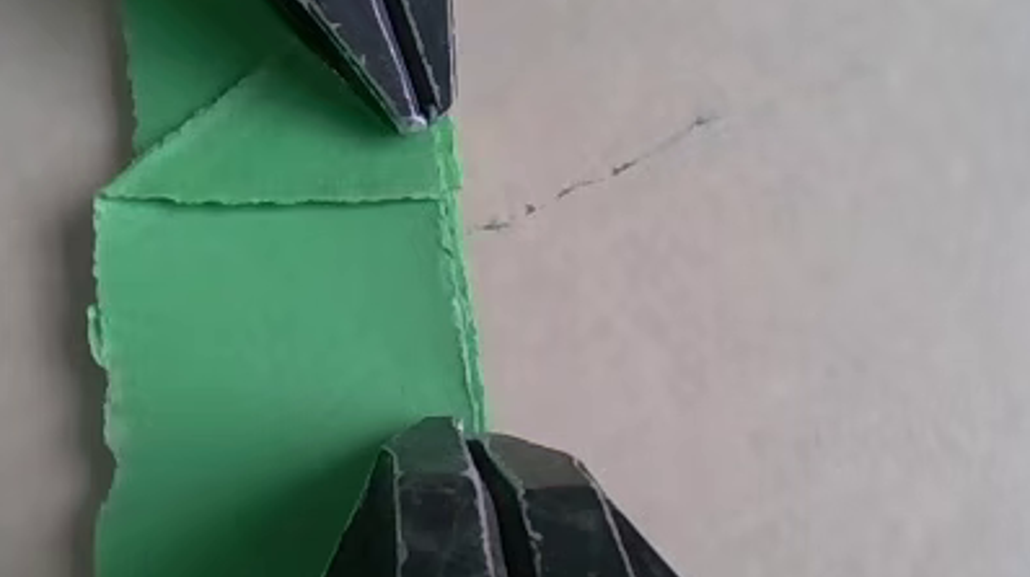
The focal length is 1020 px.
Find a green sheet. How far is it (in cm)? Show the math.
Location: (283, 304)
Endpoints: (100, 358), (478, 368)
Size in pixels = √((478 − 100)² + (368 − 358)²) = 378 px
True size ≈ 4.0 cm
Distance = focal length × true size ÷ size in pixels = 1020 × 4.0 ÷ 378 = 10.8 cm
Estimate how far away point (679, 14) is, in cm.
11.8
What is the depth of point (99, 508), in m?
0.105
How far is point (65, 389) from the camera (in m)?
0.109
